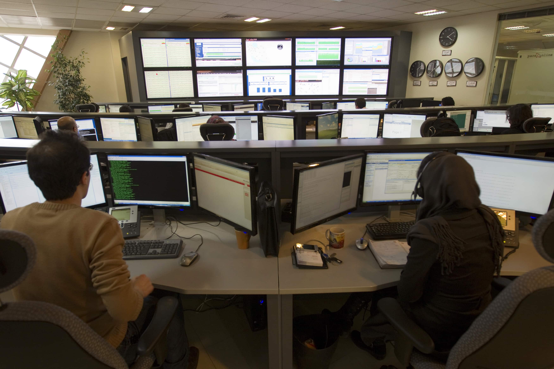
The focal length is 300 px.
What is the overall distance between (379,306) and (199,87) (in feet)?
24.7

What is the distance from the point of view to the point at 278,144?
1741mm

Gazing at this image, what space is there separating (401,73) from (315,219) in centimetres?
824

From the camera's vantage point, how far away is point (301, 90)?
792 cm

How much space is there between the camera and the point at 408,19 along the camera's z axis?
296 inches

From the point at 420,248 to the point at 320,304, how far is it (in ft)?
4.03

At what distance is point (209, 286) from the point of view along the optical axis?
1236 millimetres

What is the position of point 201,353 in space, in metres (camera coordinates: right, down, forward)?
(-0.43, 0.97, 1.73)

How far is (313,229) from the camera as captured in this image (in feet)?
5.60

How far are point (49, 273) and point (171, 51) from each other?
7589 millimetres

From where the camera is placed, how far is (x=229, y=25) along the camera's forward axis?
8.32 m

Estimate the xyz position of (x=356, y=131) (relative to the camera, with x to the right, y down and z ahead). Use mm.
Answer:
(937, -618, 3561)

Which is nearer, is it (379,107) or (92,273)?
(92,273)

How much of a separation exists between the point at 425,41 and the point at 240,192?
8.45 m

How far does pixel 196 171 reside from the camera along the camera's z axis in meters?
1.62

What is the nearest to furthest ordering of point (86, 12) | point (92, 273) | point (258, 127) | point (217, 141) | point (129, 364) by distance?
point (92, 273), point (129, 364), point (217, 141), point (258, 127), point (86, 12)

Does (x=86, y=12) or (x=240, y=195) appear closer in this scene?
(x=240, y=195)

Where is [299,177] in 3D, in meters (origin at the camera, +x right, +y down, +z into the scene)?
(0.10, -0.03, 1.39)

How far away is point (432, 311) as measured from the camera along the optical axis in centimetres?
114

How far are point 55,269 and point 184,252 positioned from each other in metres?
0.65

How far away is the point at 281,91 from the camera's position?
25.9ft

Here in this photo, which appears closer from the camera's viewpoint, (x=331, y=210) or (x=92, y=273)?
(x=92, y=273)

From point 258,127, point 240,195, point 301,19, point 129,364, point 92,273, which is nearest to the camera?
point 92,273
